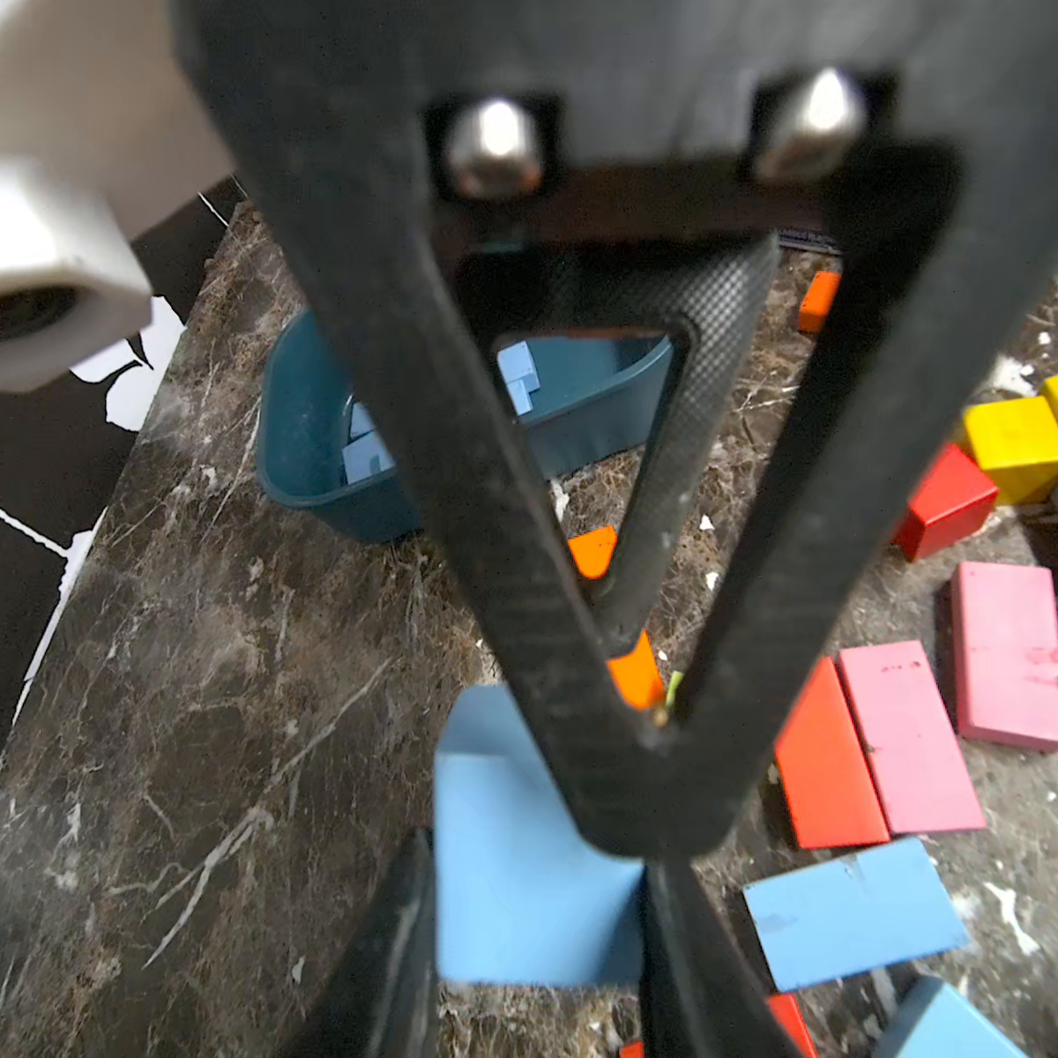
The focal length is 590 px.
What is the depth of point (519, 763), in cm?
8.1
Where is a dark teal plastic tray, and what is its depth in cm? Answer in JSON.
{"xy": [295, 472], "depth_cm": 34.2}
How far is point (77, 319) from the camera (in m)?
0.09
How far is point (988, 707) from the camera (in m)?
0.20
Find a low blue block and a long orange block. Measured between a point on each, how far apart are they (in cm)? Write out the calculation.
Low blue block: at (860, 912), depth ~ 19.1 cm
Long orange block: at (830, 799), depth ~ 20.8 cm
Difference across the image ~ 2.7 cm
Depth difference = 20.8 - 19.1 = 1.7 cm
Total distance = sqrt(difference across the image**2 + depth difference**2) = sqrt(2.7**2 + 1.7**2) = 3.2 cm
